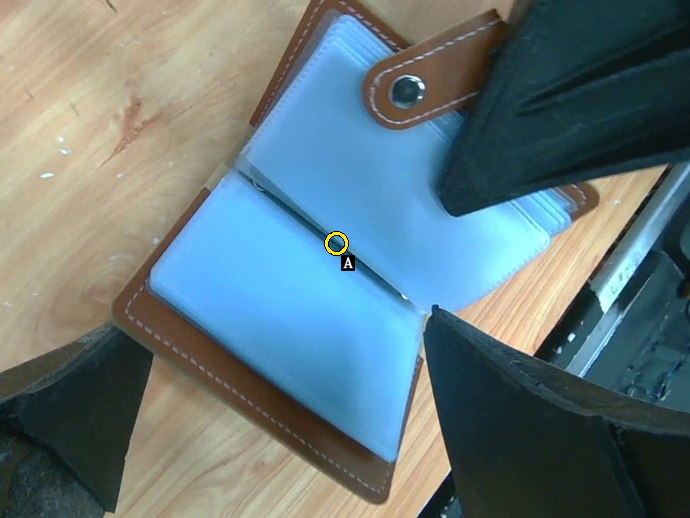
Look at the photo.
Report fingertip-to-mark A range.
34 millimeters.

